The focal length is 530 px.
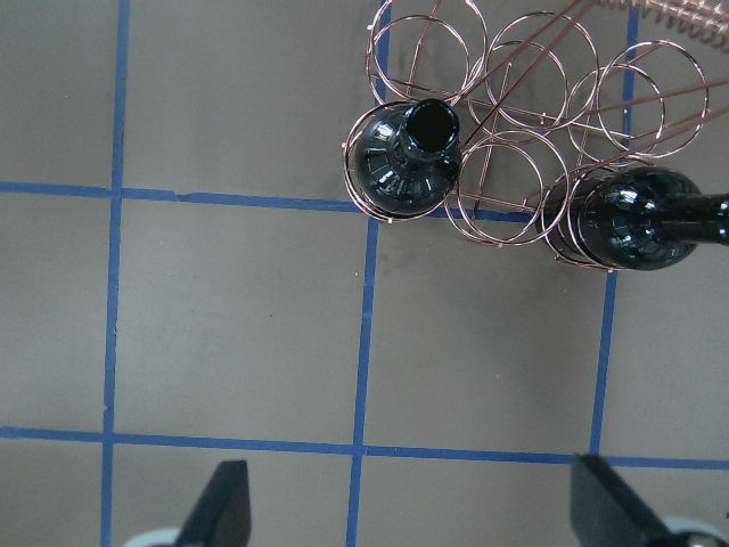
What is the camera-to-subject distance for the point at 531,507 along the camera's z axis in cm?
53.6

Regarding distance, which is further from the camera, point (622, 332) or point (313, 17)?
point (622, 332)

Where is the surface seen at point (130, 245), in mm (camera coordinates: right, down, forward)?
(-230, -24, 503)

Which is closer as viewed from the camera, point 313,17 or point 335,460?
point 313,17

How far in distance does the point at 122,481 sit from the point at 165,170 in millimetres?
310

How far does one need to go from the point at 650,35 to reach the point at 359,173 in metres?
0.35

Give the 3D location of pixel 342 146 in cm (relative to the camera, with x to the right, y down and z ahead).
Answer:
(-2.8, -11.8, 50.2)

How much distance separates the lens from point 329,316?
514 millimetres

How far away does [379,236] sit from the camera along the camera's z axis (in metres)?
0.51

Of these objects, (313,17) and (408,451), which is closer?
(313,17)

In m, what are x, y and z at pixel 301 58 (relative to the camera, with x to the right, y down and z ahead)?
(-0.066, -0.199, 0.495)

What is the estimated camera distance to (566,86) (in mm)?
493

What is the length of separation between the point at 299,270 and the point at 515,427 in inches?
10.52

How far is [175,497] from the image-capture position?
52.4 cm

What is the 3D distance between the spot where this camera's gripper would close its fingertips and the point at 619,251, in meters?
0.26

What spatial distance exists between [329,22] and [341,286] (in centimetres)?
24.9

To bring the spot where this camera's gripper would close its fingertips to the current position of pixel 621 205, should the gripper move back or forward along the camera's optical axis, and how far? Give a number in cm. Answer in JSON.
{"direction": "forward", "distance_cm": 19.2}

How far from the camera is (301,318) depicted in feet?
1.69

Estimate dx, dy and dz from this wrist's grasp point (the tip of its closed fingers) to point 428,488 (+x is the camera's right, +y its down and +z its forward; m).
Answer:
(0.047, 0.160, 0.371)

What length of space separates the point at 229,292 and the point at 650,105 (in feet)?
1.47

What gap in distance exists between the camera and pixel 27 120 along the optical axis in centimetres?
49.1

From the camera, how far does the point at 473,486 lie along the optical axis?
0.53 metres

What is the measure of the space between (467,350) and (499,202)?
0.486 ft

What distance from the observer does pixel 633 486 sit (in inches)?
21.13

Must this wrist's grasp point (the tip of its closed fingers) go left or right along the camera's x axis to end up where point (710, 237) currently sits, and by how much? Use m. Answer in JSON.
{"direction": "right", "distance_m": 0.172}
